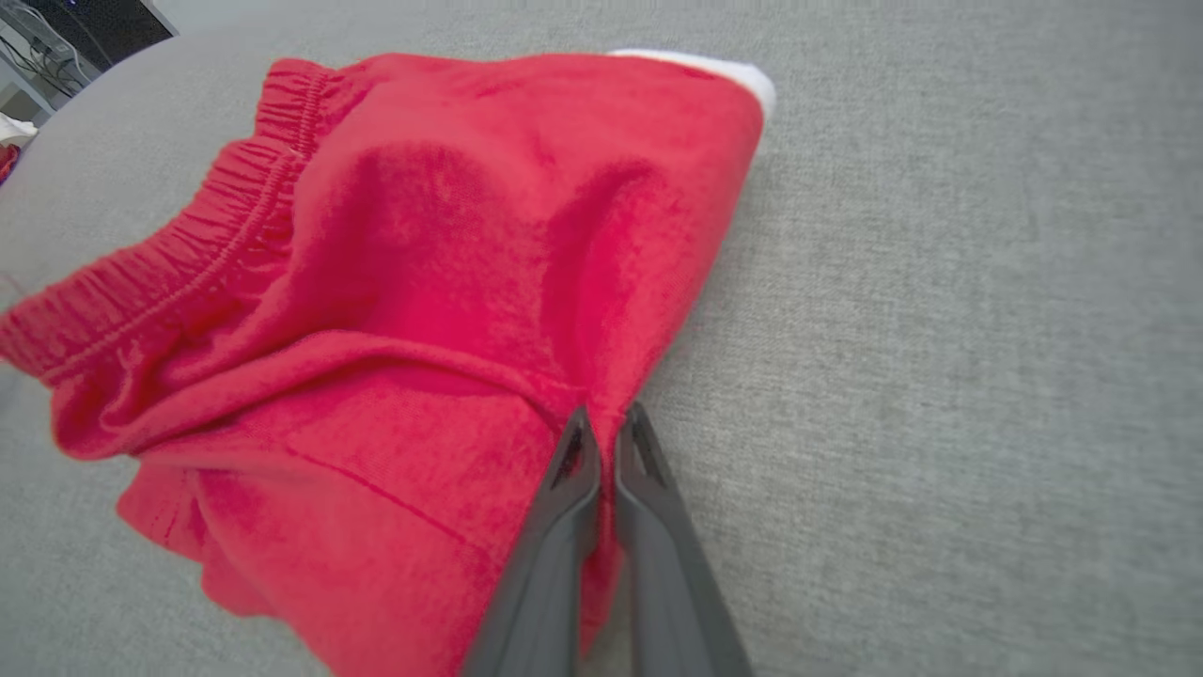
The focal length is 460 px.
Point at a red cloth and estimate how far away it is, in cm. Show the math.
Location: (422, 309)
Edges: (256, 615), (434, 58)
Size in pixels = √((434 − 256)² + (615 − 58)²) = 585 px
True size ≈ 16.0 cm
Depth = focal length × true size ÷ size in pixels = 460 × 16.0 ÷ 585 = 12.6 cm
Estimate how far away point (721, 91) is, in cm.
10.7
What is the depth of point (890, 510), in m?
0.090
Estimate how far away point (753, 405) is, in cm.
10.5
